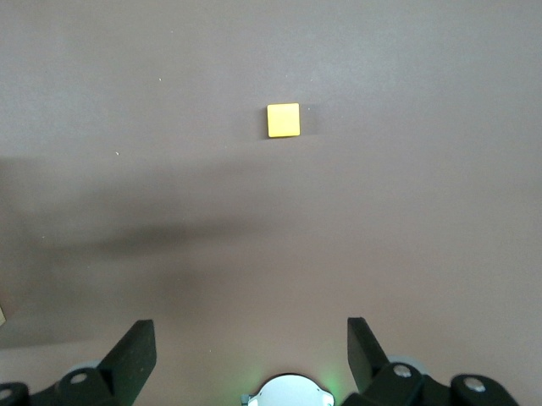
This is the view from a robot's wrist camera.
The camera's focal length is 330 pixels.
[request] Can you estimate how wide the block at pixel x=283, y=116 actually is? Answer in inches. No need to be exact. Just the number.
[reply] 2
